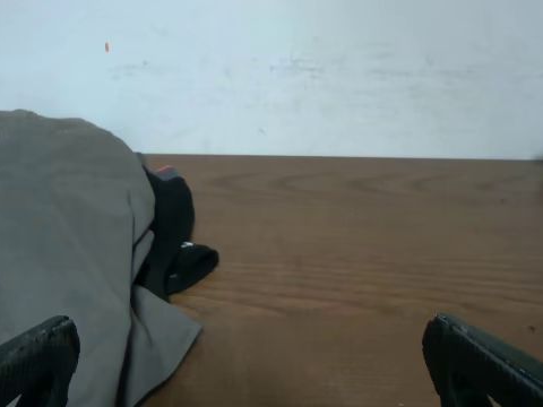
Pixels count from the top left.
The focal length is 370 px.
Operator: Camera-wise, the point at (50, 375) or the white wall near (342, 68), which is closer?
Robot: The point at (50, 375).
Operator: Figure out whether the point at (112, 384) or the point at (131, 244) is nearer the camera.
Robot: The point at (112, 384).
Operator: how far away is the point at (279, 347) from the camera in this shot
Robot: 29.0 cm.
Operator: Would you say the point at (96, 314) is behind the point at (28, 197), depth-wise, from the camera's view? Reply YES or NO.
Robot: NO.
